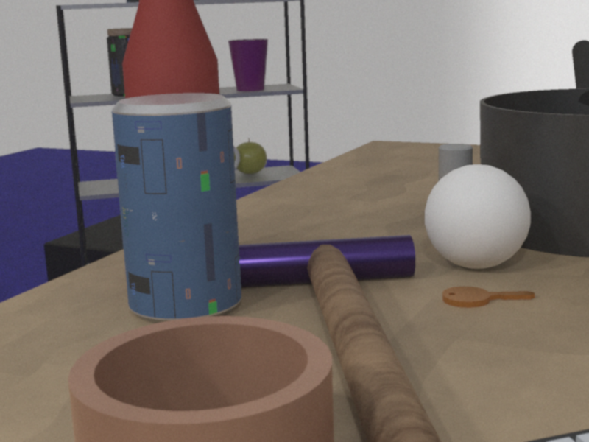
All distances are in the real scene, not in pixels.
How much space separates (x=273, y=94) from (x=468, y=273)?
1.419 metres

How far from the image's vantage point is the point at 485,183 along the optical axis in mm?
530

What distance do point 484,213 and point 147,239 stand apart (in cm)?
20.3

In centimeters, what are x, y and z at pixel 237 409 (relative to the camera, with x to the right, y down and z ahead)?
(-1.8, 5.9, 27.2)

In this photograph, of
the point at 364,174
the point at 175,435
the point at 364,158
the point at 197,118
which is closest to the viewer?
the point at 175,435

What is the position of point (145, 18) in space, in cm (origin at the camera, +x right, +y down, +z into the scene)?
(-9.1, -12.3, 52.4)

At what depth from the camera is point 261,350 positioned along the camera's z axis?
0.342 meters

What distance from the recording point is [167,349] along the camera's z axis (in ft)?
1.126

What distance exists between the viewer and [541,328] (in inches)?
17.96

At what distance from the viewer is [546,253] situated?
58.6 cm

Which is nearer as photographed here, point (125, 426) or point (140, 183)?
point (125, 426)

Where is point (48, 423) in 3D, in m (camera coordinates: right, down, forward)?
(-0.106, 0.087, 0.371)

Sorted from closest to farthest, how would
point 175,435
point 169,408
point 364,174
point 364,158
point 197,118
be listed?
point 175,435, point 169,408, point 197,118, point 364,174, point 364,158

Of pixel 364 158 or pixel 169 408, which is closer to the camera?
pixel 169 408

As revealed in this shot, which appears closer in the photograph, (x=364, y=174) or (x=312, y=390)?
(x=312, y=390)

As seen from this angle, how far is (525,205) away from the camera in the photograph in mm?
536

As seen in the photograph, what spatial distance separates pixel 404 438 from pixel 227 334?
3.41 inches

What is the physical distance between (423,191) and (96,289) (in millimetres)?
352

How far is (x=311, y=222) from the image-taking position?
69.1cm

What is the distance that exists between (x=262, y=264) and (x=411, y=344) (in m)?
0.122

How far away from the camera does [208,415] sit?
0.268m

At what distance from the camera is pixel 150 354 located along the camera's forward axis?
339mm

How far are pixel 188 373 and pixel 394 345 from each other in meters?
0.132
